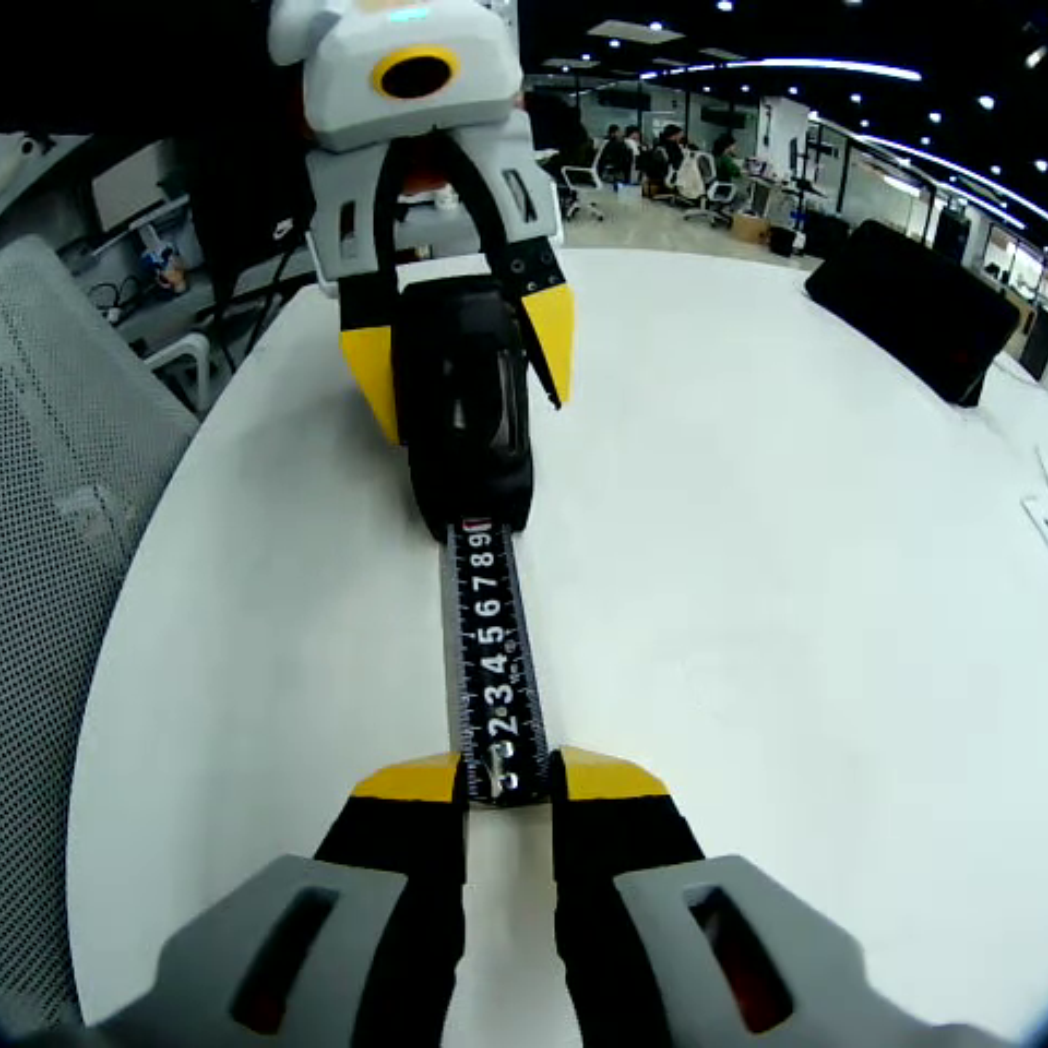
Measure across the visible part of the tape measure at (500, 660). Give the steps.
Actual size ≈ 2.2 cm
Edge pixels: (455, 668), (528, 656)
Apparent size = √((528 - 455)² + (668 - 656)²) = 74 px
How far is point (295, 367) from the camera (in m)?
0.296
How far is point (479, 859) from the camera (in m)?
0.106
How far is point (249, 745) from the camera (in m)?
0.128
